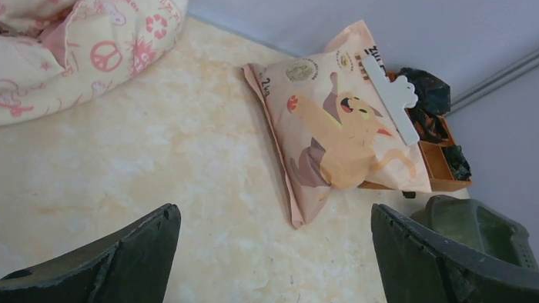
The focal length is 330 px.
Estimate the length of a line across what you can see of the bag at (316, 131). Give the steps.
True size ≈ 16.8 cm
Edge pixels: (276, 144), (386, 109)
Size in pixels = √((386 − 276)² + (144 − 109)²) = 115 px
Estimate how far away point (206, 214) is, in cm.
38.1
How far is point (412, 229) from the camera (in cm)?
11.0
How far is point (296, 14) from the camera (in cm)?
56.1
